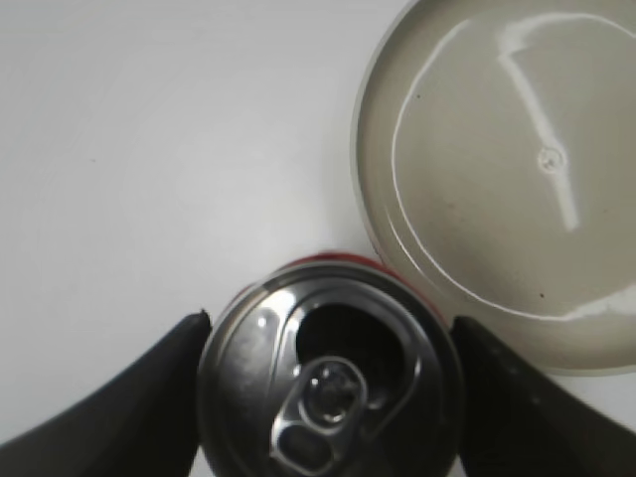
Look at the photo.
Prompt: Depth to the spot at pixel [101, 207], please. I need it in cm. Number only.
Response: 27.8

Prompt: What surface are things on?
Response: A plain white surface

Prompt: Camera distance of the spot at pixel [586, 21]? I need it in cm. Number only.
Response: 23.3

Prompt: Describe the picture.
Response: Seen from above, an opened drink can is between dark gripper fingers, next to a round beige plate on a white surface.

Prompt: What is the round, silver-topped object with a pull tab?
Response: A drink can

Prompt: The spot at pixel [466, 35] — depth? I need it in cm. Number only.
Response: 23.6

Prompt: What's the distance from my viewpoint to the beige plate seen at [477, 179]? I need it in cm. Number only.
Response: 23.7

